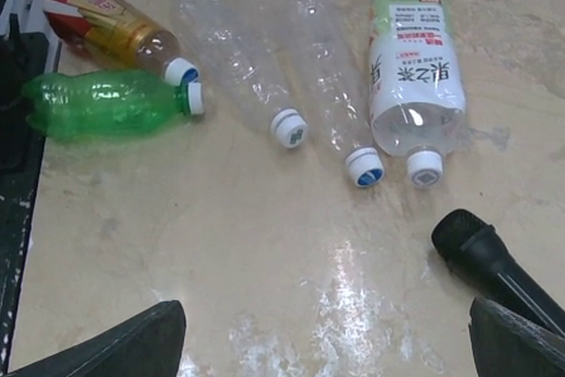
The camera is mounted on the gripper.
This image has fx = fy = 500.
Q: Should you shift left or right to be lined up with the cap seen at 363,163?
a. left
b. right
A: b. right
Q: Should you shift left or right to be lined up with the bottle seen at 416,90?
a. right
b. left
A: a. right
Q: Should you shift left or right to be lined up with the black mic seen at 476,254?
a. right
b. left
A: a. right
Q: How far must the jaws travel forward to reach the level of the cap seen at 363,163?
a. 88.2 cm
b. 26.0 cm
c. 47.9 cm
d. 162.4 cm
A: b. 26.0 cm
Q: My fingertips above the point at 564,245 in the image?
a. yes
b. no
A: b. no
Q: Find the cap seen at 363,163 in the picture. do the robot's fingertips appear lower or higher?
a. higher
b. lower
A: b. lower
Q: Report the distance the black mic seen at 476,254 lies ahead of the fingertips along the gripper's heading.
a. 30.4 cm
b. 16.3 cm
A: b. 16.3 cm
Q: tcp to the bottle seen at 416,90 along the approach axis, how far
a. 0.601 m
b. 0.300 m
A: b. 0.300 m
